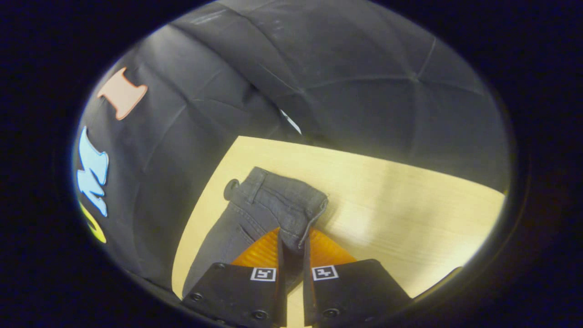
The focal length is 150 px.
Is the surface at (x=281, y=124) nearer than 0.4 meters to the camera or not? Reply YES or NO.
NO.

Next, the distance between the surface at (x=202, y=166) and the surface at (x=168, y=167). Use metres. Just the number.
0.145

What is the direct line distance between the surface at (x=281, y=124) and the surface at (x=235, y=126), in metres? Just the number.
0.212

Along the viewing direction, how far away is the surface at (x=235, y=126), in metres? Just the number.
0.525

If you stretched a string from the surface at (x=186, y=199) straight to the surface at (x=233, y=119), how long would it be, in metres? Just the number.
0.413

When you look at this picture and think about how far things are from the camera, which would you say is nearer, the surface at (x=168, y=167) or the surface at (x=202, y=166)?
surface at (x=168, y=167)

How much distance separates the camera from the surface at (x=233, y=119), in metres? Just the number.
0.511

